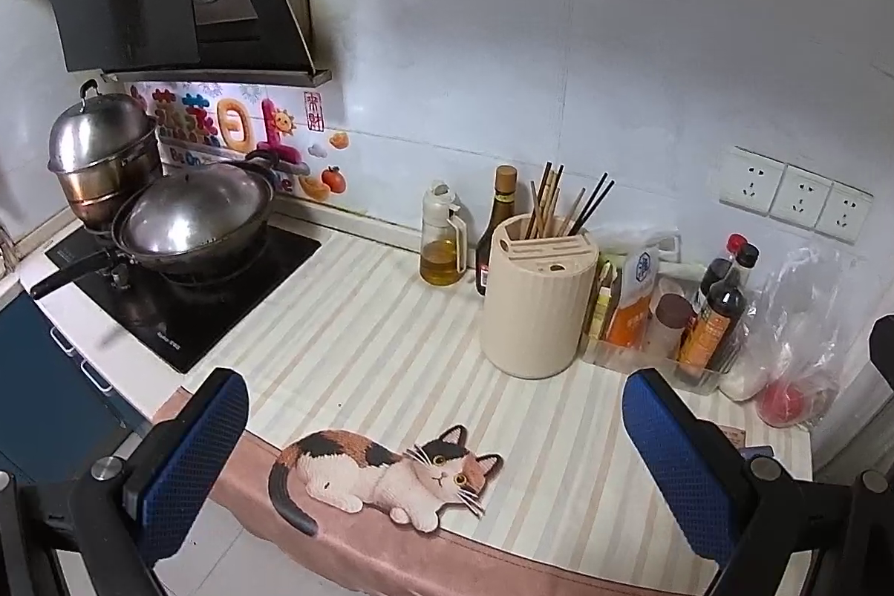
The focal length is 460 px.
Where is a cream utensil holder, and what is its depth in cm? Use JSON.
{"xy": [537, 302], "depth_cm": 57.4}
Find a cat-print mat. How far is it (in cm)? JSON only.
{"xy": [399, 468], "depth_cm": 54.1}
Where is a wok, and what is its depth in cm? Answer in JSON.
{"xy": [191, 221], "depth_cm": 72.1}
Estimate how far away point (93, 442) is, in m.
1.090
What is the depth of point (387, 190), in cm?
87.5
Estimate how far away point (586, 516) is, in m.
0.474
